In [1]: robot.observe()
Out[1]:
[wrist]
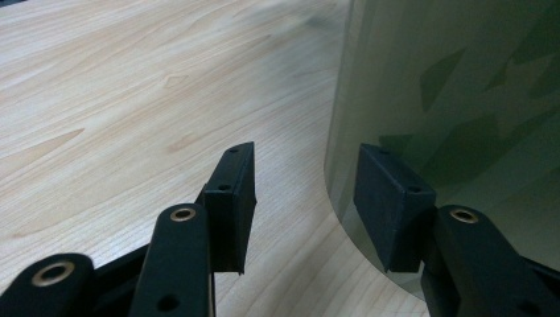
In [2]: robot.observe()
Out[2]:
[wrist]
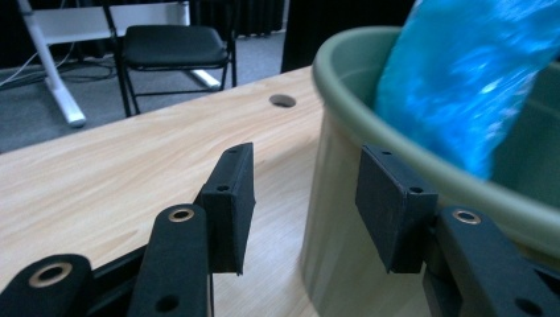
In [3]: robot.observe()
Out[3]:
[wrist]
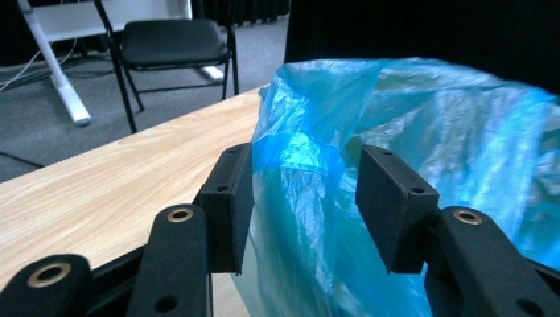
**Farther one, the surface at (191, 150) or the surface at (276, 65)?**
the surface at (276, 65)

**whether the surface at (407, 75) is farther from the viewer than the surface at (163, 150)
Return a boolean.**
false

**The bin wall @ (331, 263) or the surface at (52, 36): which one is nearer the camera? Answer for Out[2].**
the bin wall @ (331, 263)

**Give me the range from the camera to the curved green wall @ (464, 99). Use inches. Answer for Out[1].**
2.9in

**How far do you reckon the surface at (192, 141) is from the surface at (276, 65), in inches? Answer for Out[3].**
63.5in

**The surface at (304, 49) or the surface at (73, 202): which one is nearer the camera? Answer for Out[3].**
the surface at (73, 202)

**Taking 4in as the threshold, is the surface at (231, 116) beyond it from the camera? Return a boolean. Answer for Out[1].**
true

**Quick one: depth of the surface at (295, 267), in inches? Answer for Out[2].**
10.9in

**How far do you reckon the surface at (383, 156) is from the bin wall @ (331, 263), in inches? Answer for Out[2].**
5.2in

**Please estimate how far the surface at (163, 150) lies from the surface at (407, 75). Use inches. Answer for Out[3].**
13.1in

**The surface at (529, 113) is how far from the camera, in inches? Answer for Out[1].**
2.6in

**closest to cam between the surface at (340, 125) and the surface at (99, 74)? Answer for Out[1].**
the surface at (340, 125)

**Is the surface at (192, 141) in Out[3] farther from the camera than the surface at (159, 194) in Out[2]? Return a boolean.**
true

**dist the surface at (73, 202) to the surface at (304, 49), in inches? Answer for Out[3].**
53.4in

